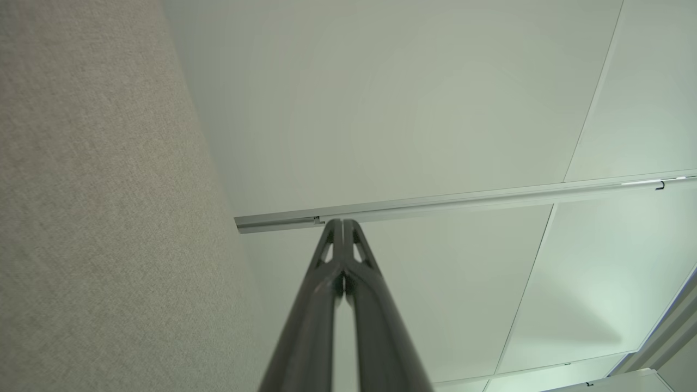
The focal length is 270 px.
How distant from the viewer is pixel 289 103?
640 mm

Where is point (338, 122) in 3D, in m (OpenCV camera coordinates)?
(-0.029, -0.220, 0.680)

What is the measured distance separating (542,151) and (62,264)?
101.0cm

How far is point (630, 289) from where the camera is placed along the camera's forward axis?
47.38 inches

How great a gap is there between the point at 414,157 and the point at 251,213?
496 millimetres

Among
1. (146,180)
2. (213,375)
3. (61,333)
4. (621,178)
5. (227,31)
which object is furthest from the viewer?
(621,178)

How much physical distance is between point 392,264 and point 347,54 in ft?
2.182

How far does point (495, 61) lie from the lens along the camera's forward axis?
0.649 meters

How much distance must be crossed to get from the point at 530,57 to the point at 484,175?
0.323m

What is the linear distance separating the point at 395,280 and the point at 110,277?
0.890 m

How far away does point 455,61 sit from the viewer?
2.100 feet

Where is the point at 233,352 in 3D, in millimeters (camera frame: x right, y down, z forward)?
(-157, 196, 353)

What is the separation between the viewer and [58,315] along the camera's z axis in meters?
0.140

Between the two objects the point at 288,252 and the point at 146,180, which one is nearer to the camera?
the point at 146,180

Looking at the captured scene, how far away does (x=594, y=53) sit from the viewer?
663mm

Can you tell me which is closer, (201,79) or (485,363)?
(201,79)

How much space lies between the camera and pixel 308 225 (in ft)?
2.705

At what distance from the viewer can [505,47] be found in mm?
634

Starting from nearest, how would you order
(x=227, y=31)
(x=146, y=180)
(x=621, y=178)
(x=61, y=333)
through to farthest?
(x=61, y=333) < (x=146, y=180) < (x=227, y=31) < (x=621, y=178)

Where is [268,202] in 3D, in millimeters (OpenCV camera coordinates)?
(-232, -16, 762)

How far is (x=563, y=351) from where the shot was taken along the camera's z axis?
4.266 feet

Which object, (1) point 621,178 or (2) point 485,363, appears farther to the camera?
(2) point 485,363

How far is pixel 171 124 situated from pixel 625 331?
1.988m
